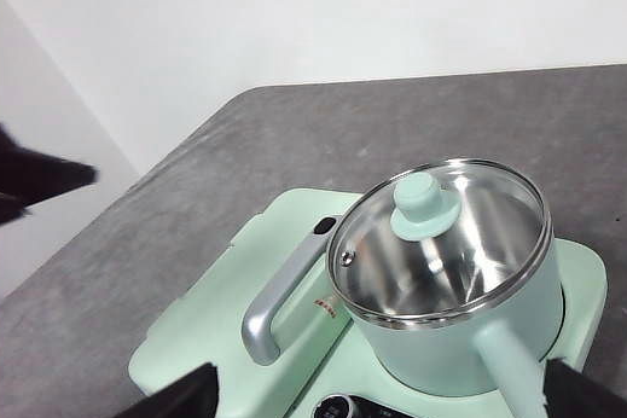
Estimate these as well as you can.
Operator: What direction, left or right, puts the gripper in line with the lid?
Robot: Looks like right.
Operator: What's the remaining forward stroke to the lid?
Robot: Roughly 222 millimetres.
